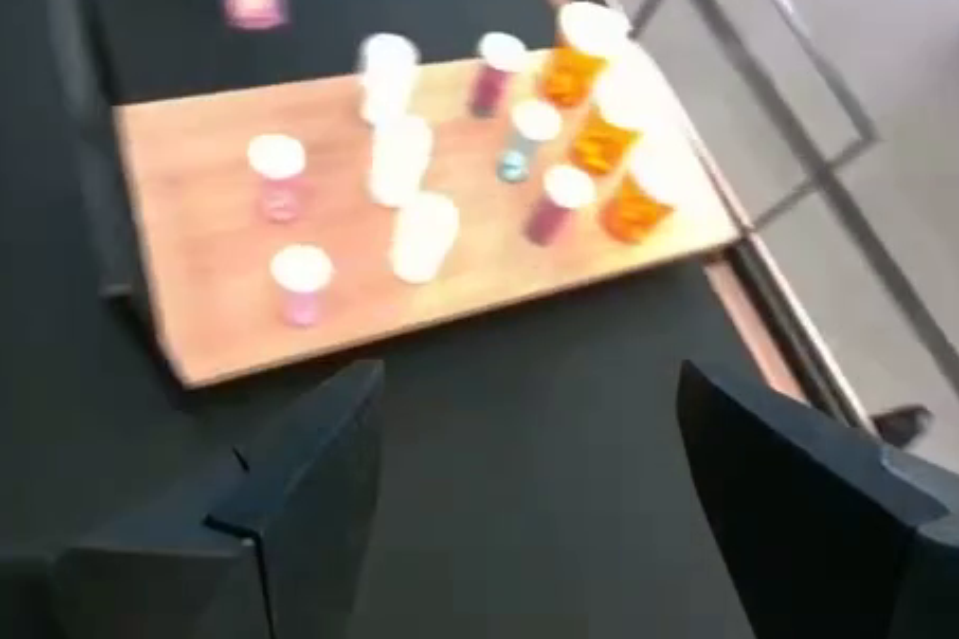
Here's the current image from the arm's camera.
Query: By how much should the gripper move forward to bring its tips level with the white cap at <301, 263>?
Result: 0.249 meters.
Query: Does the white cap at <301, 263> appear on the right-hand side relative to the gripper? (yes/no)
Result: No.
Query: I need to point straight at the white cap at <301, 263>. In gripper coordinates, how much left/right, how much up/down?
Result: Left by 0.106 meters, then down by 0.061 meters.
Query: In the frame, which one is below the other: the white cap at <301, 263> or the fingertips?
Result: The fingertips.
